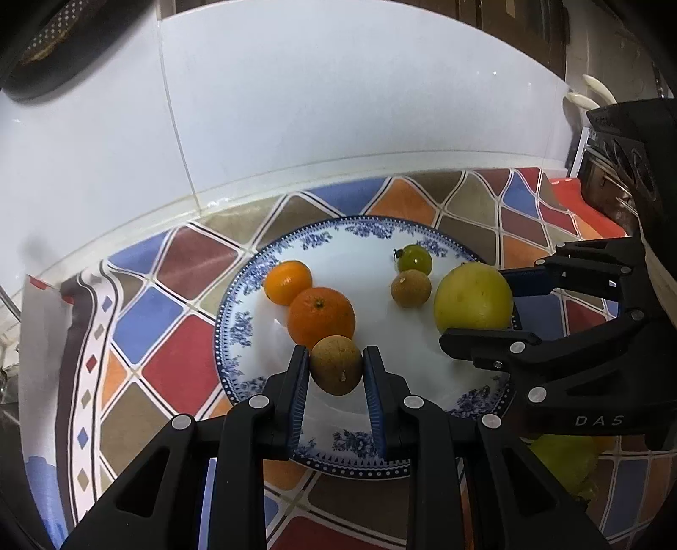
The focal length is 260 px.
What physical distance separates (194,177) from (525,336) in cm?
27.6

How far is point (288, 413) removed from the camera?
75 millimetres

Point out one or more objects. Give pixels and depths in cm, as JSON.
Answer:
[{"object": "white tiled wall", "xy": [339, 106], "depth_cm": 20.8}, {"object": "green tomato", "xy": [415, 259], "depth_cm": 19.2}, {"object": "brown fruit", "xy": [337, 365], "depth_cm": 11.0}, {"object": "counter", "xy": [169, 322], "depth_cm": 18.7}]

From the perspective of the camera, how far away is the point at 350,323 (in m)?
0.153

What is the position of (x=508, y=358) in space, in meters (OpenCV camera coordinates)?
(0.074, 0.031, 0.090)

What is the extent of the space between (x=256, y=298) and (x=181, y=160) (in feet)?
0.493

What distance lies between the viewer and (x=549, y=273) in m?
0.115

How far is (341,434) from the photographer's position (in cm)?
12.1

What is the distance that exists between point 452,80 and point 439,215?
17.5 centimetres

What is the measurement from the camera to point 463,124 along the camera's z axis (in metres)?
0.260

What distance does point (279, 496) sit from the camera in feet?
0.337

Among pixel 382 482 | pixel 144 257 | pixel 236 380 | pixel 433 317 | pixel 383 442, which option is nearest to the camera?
pixel 383 442

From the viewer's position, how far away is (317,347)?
0.116m

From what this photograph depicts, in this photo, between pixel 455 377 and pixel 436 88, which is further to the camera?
pixel 436 88

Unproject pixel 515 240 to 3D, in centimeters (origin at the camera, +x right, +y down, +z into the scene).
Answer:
(20.8, -5.4, 24.6)

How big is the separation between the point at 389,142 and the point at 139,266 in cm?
29.5

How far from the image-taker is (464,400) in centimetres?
12.7
